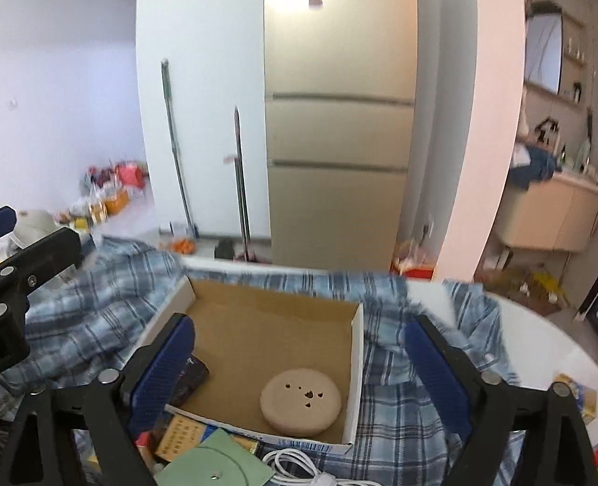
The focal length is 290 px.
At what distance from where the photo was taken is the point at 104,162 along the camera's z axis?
8.336ft

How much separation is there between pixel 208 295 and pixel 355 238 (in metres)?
0.842

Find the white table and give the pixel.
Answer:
(546, 336)

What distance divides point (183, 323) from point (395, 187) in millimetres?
1017

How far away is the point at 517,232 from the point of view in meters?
1.091

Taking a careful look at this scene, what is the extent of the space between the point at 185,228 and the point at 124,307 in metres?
1.618

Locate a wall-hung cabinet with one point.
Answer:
[554,215]

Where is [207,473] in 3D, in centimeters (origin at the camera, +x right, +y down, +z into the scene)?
(-7.8, 19.8, 17.7)

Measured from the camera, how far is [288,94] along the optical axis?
34.70 inches

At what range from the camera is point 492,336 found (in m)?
0.307

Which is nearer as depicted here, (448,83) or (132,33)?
(448,83)

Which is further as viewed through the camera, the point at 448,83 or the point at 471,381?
the point at 448,83

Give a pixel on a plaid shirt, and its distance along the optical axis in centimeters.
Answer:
[396,397], 27.2 centimeters

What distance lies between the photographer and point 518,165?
3.074 ft

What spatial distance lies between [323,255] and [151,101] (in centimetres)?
134.9

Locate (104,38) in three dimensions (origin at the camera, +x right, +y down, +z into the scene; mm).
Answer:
(-2083, -2178, 1931)

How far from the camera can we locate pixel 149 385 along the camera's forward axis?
7.0 cm

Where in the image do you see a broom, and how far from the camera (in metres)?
(174, 145), 1.539 metres

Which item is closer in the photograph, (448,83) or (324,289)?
(324,289)

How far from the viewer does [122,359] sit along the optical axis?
29.5 centimetres

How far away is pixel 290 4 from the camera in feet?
2.301

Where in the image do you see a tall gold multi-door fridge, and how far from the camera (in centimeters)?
(340, 114), 89.5 centimeters
